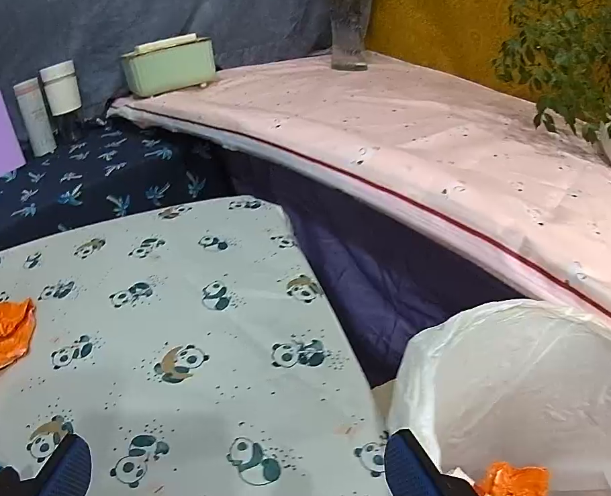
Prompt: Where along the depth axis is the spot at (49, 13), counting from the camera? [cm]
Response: Around 70.8 centimetres.

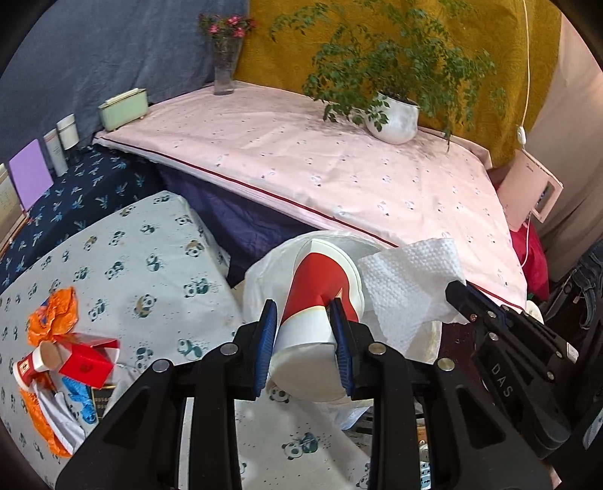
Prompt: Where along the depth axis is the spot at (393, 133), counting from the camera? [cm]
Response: Around 55.2 centimetres.

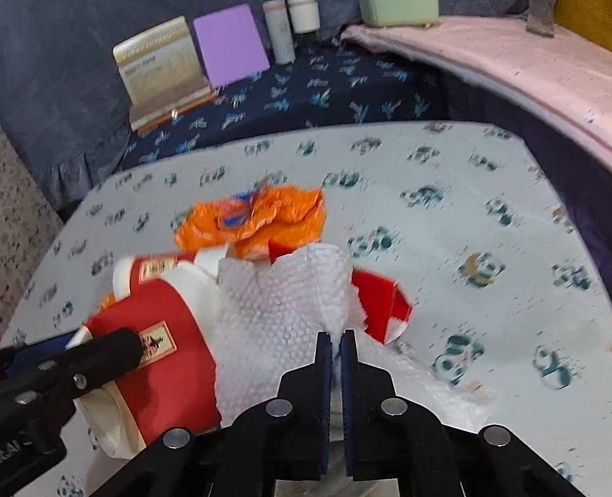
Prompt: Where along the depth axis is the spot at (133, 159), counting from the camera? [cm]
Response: Around 58.1 centimetres.

